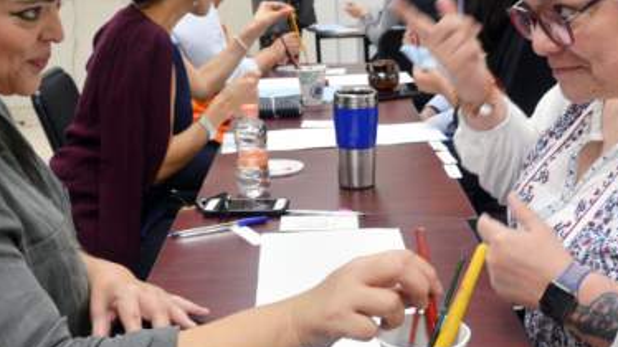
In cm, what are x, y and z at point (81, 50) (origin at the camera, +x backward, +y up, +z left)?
(-717, 93, 172)

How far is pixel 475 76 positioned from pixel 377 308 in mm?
882

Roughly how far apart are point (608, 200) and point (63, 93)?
198cm

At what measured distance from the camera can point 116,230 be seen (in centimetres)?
224

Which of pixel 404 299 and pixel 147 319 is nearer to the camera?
pixel 404 299

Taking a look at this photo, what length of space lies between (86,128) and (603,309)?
1.57 m

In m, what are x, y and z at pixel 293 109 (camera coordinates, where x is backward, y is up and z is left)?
(-2.81, 0.19, 0.05)

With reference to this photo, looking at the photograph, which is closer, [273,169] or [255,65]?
[273,169]

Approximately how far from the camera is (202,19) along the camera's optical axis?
3668 mm

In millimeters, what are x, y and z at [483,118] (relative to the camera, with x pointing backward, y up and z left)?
(-1831, 107, -334)

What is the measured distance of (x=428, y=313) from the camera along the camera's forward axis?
109cm

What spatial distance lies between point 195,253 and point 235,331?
0.59 metres

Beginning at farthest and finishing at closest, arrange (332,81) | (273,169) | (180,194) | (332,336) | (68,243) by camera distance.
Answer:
(332,81)
(180,194)
(273,169)
(68,243)
(332,336)

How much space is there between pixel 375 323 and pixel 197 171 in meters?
1.81

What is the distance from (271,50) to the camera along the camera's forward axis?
3307mm

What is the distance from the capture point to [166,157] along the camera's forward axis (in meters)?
2.46

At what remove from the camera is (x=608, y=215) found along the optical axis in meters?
1.23

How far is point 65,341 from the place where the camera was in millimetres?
990

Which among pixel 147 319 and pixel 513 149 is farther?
pixel 513 149

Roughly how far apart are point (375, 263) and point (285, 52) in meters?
2.71

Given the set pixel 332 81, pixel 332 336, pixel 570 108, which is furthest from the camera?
pixel 332 81

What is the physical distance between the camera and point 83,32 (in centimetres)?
712

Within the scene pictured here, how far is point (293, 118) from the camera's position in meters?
2.80
